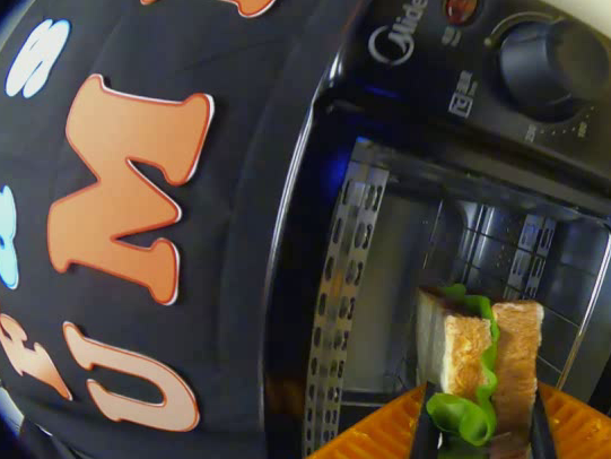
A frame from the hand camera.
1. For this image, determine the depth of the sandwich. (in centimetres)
Estimated at 10.4cm.
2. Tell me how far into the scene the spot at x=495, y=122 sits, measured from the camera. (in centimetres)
It's about 8.5cm away.
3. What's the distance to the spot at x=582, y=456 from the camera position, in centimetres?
Somewhere near 6.0cm.
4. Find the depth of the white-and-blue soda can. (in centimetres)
This image doesn't seem to have a white-and-blue soda can in it.
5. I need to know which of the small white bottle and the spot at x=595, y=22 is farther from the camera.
No small white bottle in view, so I can't say.
